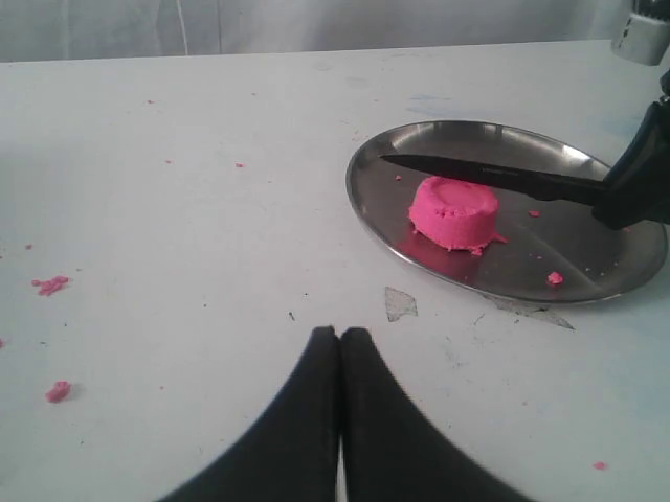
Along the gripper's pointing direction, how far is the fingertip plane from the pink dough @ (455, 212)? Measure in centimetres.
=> about 25.7 cm
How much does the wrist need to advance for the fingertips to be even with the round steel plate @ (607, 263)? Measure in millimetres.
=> about 250 mm
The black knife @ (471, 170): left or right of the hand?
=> right
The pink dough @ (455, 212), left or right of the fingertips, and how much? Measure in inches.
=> right: 3.5 in
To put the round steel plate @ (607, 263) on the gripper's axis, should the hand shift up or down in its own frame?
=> down
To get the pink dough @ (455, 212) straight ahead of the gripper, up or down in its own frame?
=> down
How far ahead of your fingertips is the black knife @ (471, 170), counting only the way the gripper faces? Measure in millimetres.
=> about 267 mm
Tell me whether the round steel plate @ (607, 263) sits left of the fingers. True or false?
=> false
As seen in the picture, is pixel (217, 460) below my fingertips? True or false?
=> true
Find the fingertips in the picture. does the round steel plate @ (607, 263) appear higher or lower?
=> higher
